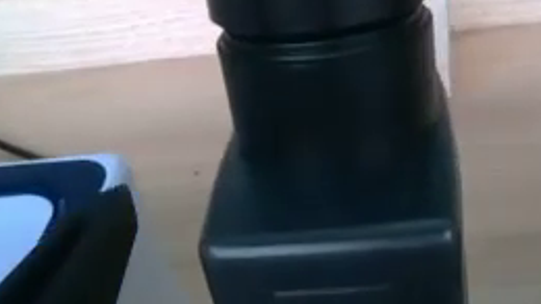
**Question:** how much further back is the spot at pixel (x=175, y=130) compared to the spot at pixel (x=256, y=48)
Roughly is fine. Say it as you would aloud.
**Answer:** Twenty-nine centimetres

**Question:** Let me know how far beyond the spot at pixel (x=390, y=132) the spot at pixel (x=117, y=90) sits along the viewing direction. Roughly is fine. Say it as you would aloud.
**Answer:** Thirty-five centimetres

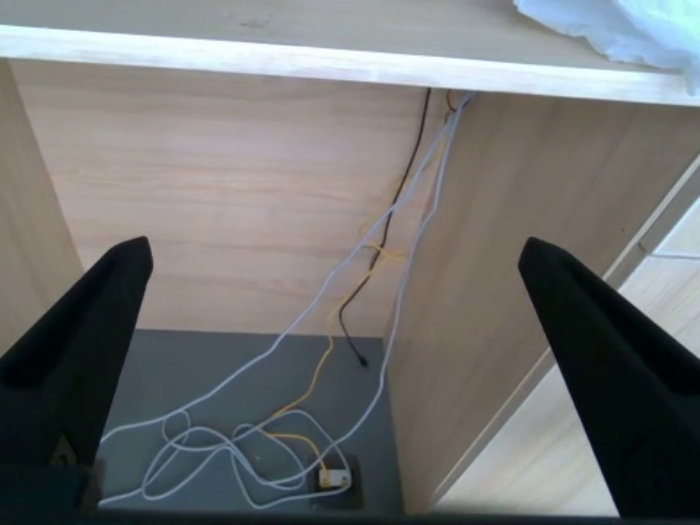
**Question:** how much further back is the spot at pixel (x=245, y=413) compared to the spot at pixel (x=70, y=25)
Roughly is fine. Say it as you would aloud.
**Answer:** Eighty-seven centimetres

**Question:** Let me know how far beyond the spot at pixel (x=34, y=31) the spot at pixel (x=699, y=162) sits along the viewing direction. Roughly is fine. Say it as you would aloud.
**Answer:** Fourteen centimetres

